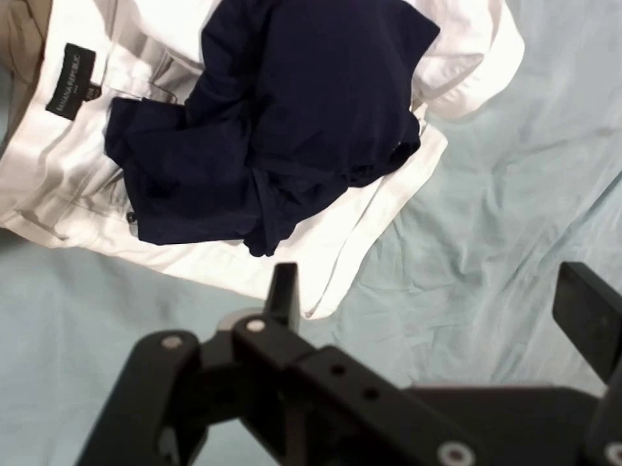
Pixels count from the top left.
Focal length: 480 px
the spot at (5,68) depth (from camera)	15 in
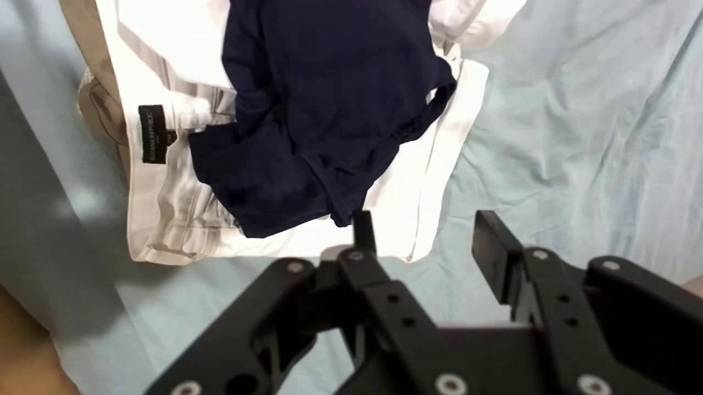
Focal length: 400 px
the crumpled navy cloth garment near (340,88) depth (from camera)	12 in
